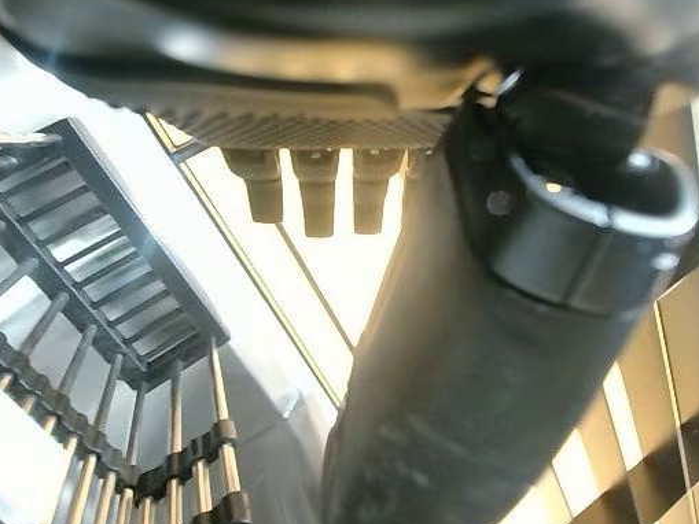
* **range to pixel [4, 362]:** 0.210 metres
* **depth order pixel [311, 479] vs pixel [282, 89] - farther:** Pixel [311, 479]
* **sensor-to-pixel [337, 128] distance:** 0.073 metres
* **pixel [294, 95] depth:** 0.060 metres
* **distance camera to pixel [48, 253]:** 0.323 metres
